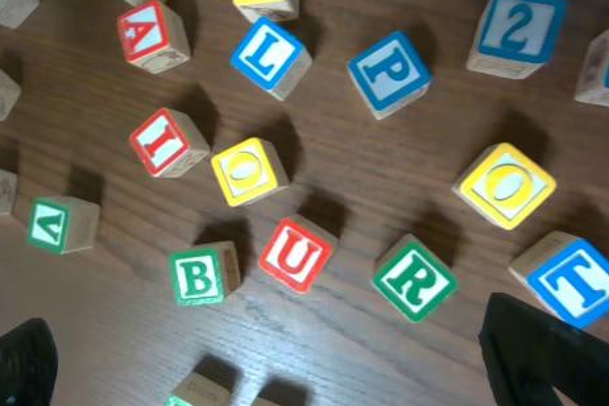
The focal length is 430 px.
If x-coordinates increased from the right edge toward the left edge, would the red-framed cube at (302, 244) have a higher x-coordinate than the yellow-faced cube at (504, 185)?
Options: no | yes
yes
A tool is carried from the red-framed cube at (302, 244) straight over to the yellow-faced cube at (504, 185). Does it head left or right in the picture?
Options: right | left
right
